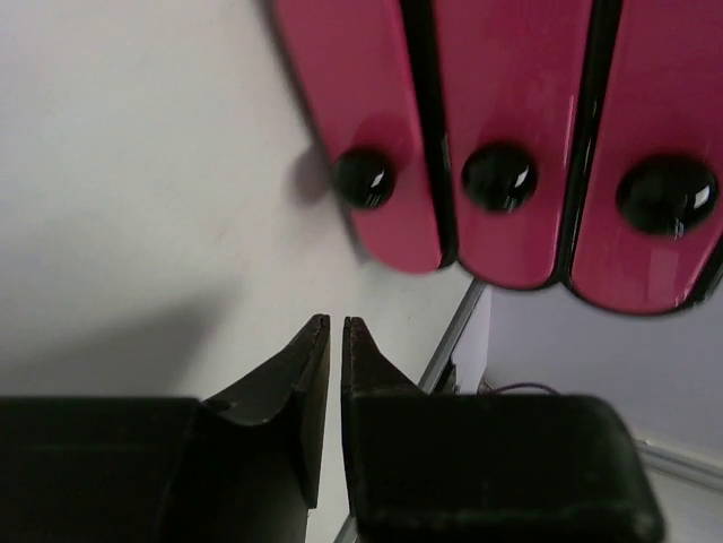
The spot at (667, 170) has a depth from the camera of 15cm.
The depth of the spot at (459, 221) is 23cm.
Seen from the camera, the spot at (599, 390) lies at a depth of 72cm.
